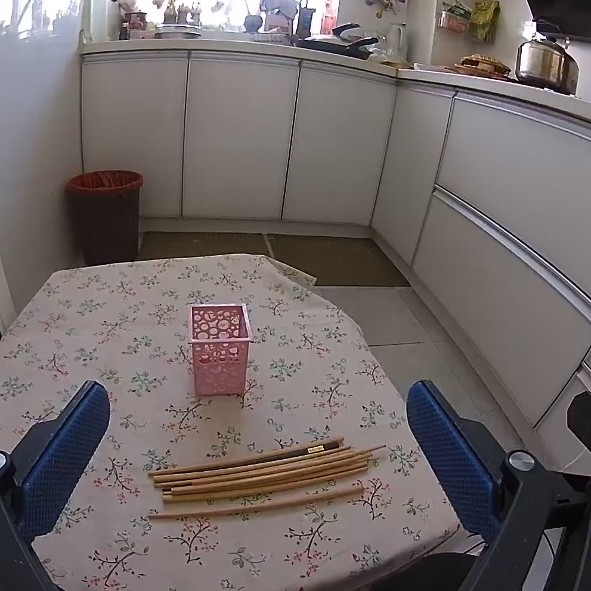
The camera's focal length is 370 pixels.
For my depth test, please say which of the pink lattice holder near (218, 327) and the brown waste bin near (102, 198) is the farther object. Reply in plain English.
Comparing the brown waste bin near (102, 198) and the pink lattice holder near (218, 327), the more distant object is the brown waste bin.
